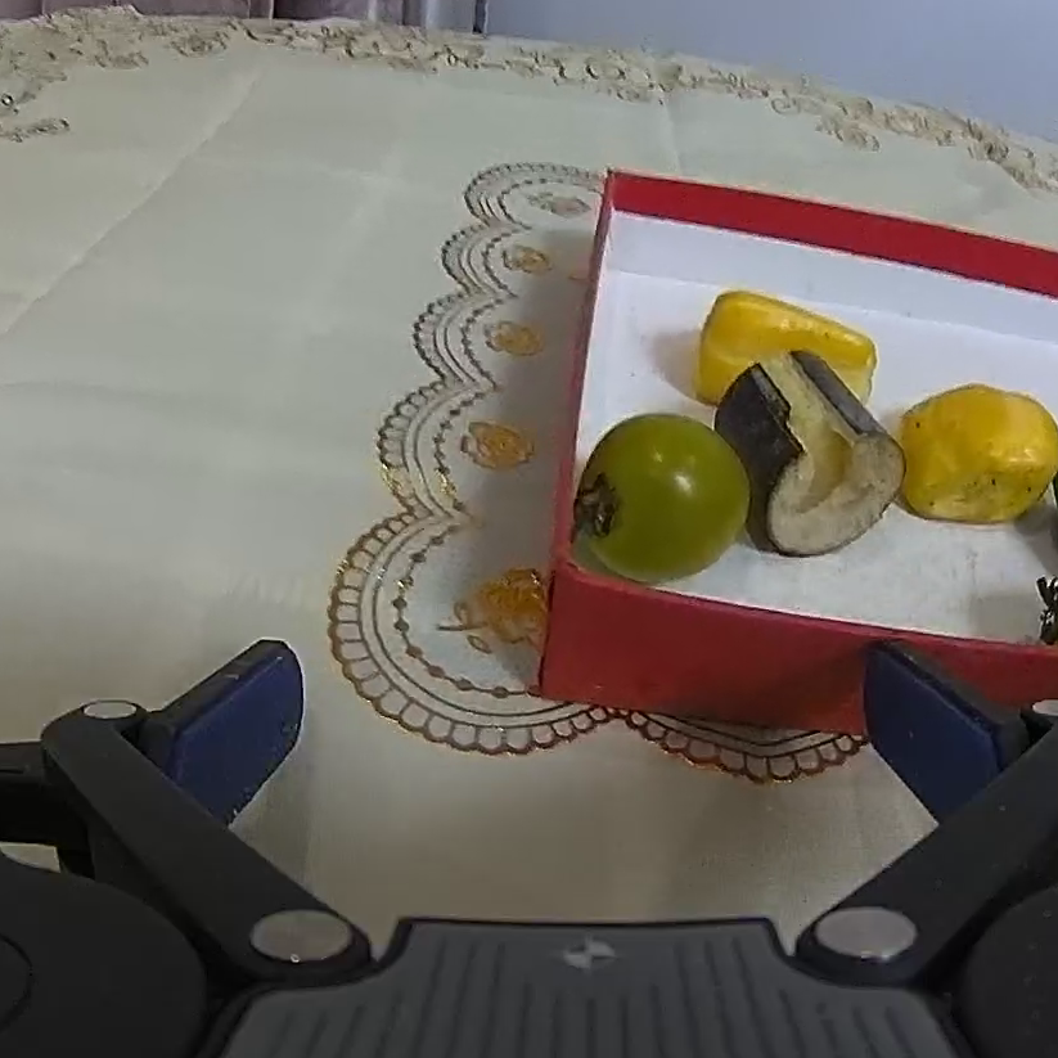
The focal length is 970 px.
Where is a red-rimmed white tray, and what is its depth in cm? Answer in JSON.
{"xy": [761, 636], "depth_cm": 15.7}
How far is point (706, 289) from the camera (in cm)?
31.2
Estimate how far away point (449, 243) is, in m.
0.32
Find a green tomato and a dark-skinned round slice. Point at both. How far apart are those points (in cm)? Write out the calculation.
Green tomato: pixel (661, 503), depth ≈ 18.6 cm
Dark-skinned round slice: pixel (825, 468), depth ≈ 20.1 cm
Difference in the image plane ≈ 3.7 cm
Depth difference = 20.1 - 18.6 = 1.5 cm
Distance = √(difference in the image plane² + depth difference²) = √(3.7² + 1.5²) = 4.0 cm
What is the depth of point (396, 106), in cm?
42.5
